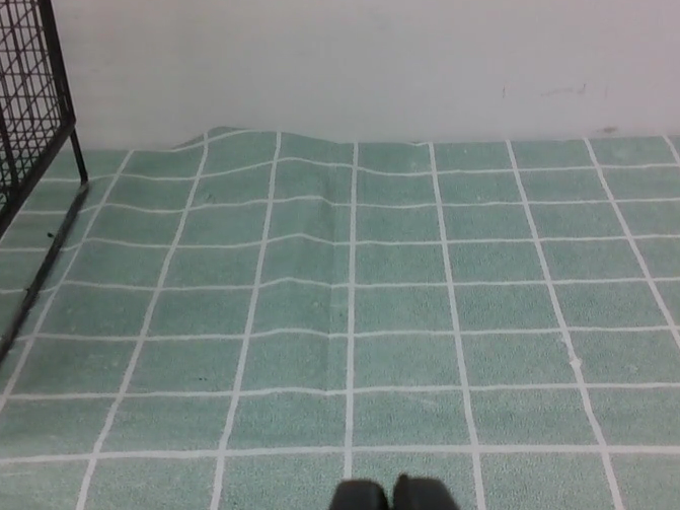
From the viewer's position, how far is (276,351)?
0.414m

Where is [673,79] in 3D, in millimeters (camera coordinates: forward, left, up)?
(574, -206, 108)

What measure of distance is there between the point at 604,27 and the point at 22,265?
0.360 metres

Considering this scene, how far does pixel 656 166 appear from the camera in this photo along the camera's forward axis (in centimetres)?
55.5

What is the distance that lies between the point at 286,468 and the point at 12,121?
25.5 cm

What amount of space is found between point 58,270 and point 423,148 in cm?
24.0

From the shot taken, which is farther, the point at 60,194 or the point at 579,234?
the point at 60,194

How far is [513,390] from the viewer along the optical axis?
38.3 cm

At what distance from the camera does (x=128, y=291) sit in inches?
18.12

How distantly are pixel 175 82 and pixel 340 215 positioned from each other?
14.4 cm

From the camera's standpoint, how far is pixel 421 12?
1.815 ft

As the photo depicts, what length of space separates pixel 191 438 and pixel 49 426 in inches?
2.39

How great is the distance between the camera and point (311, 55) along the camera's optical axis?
568mm

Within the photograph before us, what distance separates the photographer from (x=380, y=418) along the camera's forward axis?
372 mm

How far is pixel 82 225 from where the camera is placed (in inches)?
20.42

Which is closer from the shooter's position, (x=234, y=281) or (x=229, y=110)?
(x=234, y=281)

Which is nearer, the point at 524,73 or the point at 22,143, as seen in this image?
the point at 22,143

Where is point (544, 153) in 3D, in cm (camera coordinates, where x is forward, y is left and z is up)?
(57.8, -12.8, 6.3)

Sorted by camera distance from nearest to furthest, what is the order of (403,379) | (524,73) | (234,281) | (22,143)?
(403,379)
(234,281)
(22,143)
(524,73)

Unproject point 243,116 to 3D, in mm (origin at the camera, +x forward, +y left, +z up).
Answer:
(590, 61, 88)

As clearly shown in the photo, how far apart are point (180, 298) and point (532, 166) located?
0.781 feet

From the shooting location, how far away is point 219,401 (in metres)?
0.386

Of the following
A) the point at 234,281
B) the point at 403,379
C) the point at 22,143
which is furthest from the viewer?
the point at 22,143
